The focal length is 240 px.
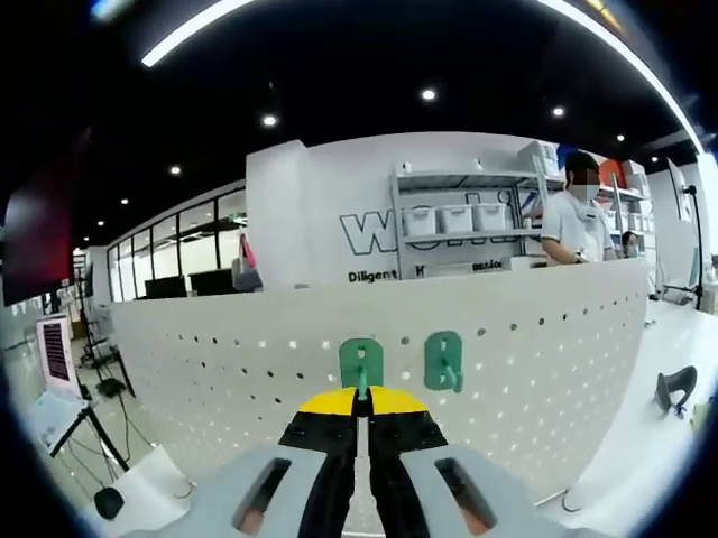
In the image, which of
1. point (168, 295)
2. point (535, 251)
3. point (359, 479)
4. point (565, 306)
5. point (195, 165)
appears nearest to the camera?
point (565, 306)

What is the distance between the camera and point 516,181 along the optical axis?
6.421 feet

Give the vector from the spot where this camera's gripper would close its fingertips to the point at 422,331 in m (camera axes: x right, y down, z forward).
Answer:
(0.027, -0.021, 0.018)

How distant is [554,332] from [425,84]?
273.6 centimetres

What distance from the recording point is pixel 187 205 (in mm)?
3252

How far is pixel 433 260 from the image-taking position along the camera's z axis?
2402 millimetres

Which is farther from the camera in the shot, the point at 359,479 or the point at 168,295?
the point at 168,295

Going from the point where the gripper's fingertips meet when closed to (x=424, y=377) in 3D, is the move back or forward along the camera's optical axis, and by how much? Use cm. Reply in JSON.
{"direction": "forward", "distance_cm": 2.2}

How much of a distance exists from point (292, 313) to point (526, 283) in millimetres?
162

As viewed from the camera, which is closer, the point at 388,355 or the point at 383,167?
the point at 388,355

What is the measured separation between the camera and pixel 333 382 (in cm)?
15.8

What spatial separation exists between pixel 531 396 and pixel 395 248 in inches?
94.84

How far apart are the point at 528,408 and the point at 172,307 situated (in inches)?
13.25

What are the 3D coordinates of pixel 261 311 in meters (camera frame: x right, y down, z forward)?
(-0.072, 0.024, 0.159)

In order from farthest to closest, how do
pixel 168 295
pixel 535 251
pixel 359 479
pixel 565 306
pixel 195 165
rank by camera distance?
pixel 195 165 → pixel 535 251 → pixel 168 295 → pixel 359 479 → pixel 565 306

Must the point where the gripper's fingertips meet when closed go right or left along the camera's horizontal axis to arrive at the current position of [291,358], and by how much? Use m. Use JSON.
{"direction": "left", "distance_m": 0.063}

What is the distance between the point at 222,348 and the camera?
0.552ft

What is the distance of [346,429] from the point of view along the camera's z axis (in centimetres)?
6.8

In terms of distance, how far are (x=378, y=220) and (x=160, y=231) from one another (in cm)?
428.7

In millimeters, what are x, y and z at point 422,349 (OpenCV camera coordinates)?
(39, 47, 147)

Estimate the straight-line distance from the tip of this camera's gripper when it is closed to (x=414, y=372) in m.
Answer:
0.034

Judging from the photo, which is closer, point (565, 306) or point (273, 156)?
point (565, 306)

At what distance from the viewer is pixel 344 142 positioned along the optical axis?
2472 mm

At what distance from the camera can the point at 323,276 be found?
8.548ft

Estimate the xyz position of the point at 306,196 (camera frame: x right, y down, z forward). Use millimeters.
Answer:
(-630, -910, 2526)

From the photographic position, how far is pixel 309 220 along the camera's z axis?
2553 mm

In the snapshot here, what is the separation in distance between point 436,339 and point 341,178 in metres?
2.639
